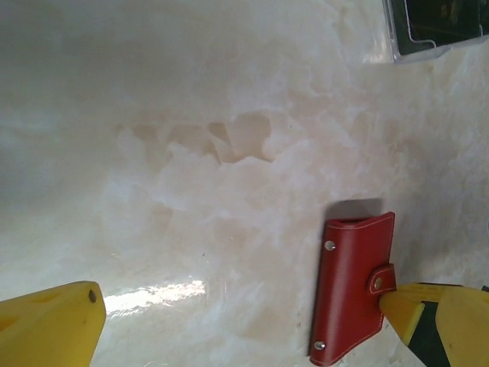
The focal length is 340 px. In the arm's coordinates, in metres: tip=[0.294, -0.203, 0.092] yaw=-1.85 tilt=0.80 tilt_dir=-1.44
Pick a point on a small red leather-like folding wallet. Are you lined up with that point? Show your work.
Small red leather-like folding wallet: pixel (356, 269)
Where the gripper would land if lowered straight down: (149, 233)
Gap right in the image ≈ 0.138 m
Gap up in the image ≈ -0.053 m
Image right, in the arm's axes = (cos(yaw), sin(yaw)) = (cos(-1.85), sin(-1.85)) = (-0.276, -0.961)
Image up, in the arm's axes = (-sin(yaw), cos(yaw)) = (0.961, -0.276)
Move = gap right · image right + gap up · image up = 0.138 · (-0.276, -0.961) + (-0.053) · (0.961, -0.276) = (-0.089, -0.118) m
New position = tip + move = (0.294, -0.203) + (-0.089, -0.118) = (0.205, -0.321) m
Length of the move = √((-0.089)² + (-0.118)²) = 0.148 m
Lined up (within 0.02 m)? 0.148 ≥ 0.02, so no
